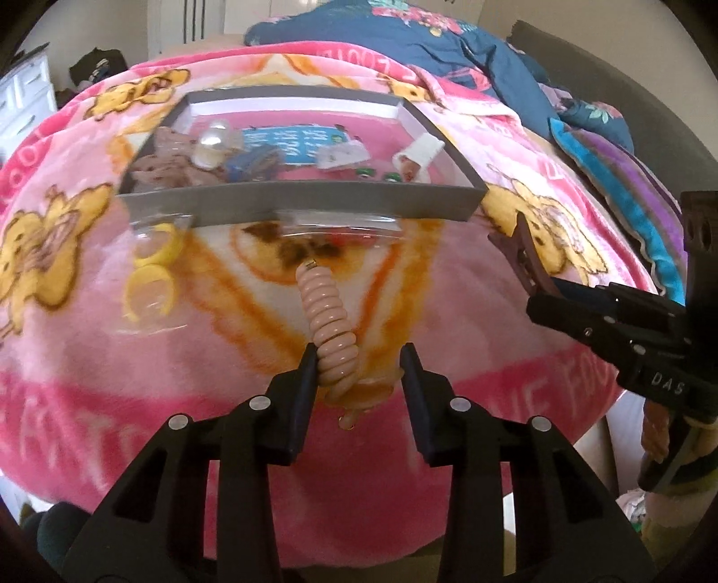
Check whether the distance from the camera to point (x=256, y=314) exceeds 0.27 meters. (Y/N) N
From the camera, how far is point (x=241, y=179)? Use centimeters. About 17.4 centimeters
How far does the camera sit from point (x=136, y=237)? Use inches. About 6.1 inches
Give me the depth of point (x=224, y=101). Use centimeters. About 26.6 centimeters
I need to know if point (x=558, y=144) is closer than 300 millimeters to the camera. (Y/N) N
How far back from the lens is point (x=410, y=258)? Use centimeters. About 19.5 centimeters
